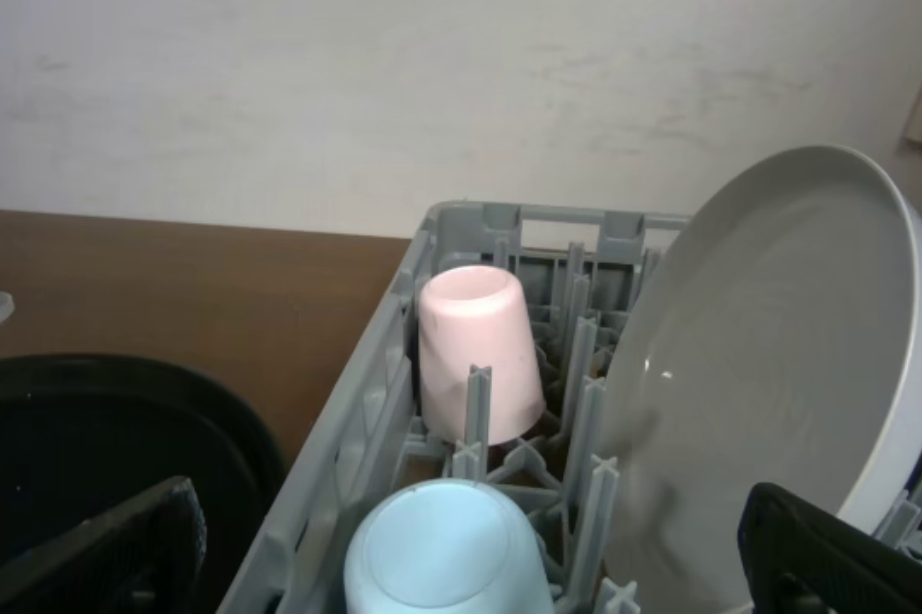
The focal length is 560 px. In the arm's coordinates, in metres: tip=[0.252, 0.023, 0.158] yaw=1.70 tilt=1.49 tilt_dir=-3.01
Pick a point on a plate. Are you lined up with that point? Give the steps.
Plate: at (793, 341)
Spot straight below the gripper: below the picture
Gap right in the picture ≈ 0.122 m
Gap up in the picture ≈ 0.108 m
Picture right, in the arm's axes = (cos(yaw), sin(yaw)) = (cos(1.70), sin(1.70)) = (-0.129, 0.992)
Picture up, in the arm's axes = (-sin(yaw), cos(yaw)) = (-0.992, -0.129)
Move = gap right × picture right + gap up × picture up = 0.122 × (-0.129, 0.992) + 0.108 × (-0.992, -0.129) = (-0.123, 0.107) m
Target = tip + move = (0.252, 0.023) + (-0.123, 0.107) = (0.129, 0.130) m
Length of the move = √((-0.123)² + 0.107²) = 0.163 m
Lined up (within 0.02 m)? 0.163 ≥ 0.02, so no
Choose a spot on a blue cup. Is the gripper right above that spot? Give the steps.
Blue cup: at (434, 546)
Spot straight below the gripper: below the picture
Gap right in the picture ≈ -0.007 m
Gap up in the picture ≈ 0.043 m
Picture right, in the arm's axes = (cos(yaw), sin(yaw)) = (cos(1.70), sin(1.70)) = (-0.129, 0.992)
Picture up, in the arm's axes = (-sin(yaw), cos(yaw)) = (-0.992, -0.129)
Move = gap right × picture right + gap up × picture up = -0.007 × (-0.129, 0.992) + 0.043 × (-0.992, -0.129) = (-0.042, -0.012) m
Target = tip + move = (0.252, 0.023) + (-0.042, -0.012) = (0.210, 0.011) m
Length of the move = √((-0.042)² + (-0.012)²) = 0.044 m
Lined up (within 0.02 m)? 0.044 ≥ 0.02, so no
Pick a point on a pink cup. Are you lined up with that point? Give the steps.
Pink cup: at (480, 348)
Spot straight below the gripper: below the picture
Gap right in the picture ≈ 0.009 m
Gap up in the picture ≈ 0.178 m
Picture right, in the arm's axes = (cos(yaw), sin(yaw)) = (cos(1.70), sin(1.70)) = (-0.129, 0.992)
Picture up, in the arm's axes = (-sin(yaw), cos(yaw)) = (-0.992, -0.129)
Move = gap right × picture right + gap up × picture up = 0.009 × (-0.129, 0.992) + 0.178 × (-0.992, -0.129) = (-0.178, -0.014) m
Target = tip + move = (0.252, 0.023) + (-0.178, -0.014) = (0.074, 0.009) m
Length of the move = √((-0.178)² + (-0.014)²) = 0.179 m
Lined up (within 0.02 m)? 0.179 ≥ 0.02, so no
